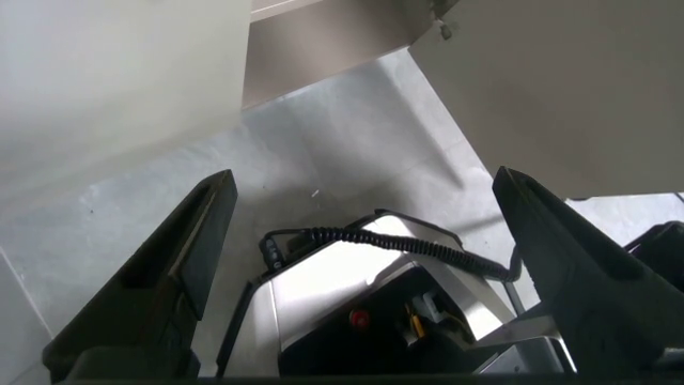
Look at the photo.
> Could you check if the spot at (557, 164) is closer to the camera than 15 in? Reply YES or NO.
NO
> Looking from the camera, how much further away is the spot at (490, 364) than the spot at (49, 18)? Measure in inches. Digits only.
8.0
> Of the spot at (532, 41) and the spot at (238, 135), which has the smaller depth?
spot at (532, 41)
